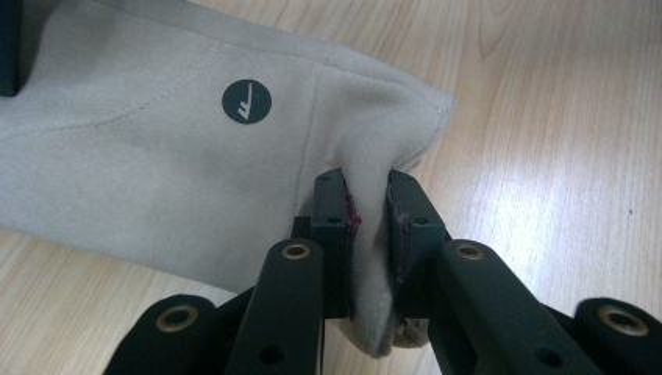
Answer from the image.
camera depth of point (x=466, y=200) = 7 inches
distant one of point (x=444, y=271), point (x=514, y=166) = point (x=514, y=166)
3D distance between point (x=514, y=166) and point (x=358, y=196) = 4 inches
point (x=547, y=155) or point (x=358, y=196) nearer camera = point (x=358, y=196)
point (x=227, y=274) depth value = 6 inches
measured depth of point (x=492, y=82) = 7 inches
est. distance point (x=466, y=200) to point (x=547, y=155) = 2 inches
